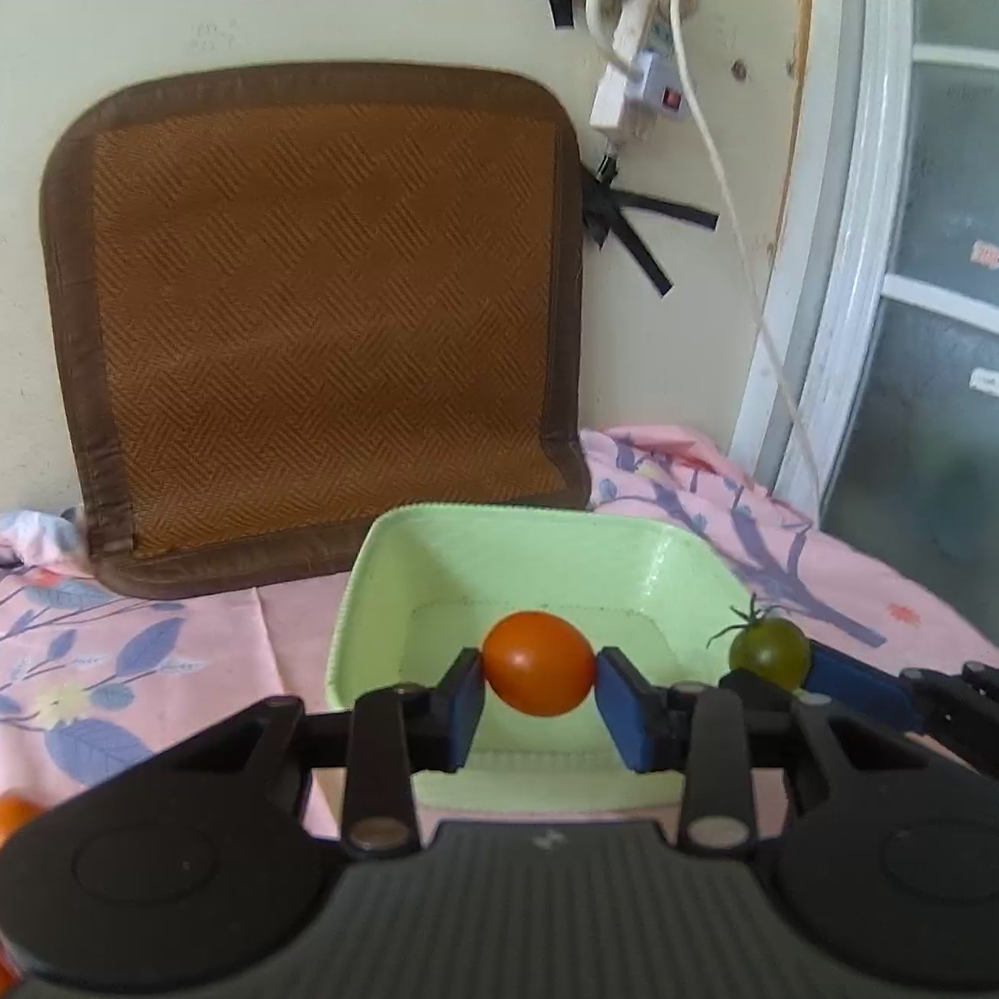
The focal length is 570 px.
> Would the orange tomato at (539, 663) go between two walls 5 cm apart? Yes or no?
Yes.
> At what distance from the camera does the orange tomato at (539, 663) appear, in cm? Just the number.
13.2
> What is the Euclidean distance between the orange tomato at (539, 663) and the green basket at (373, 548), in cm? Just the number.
14.2
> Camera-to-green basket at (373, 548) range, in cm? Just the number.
25.0
